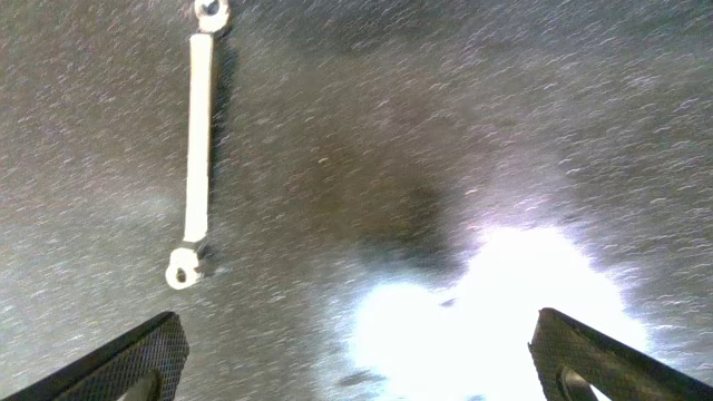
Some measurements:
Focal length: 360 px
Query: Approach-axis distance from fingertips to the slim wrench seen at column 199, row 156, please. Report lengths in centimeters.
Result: roughly 14.7 cm
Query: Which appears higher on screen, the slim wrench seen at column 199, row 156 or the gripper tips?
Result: the slim wrench seen at column 199, row 156
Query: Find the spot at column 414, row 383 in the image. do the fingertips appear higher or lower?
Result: higher
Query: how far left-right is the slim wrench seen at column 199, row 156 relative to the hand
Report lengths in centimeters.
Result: left: 10.7 cm
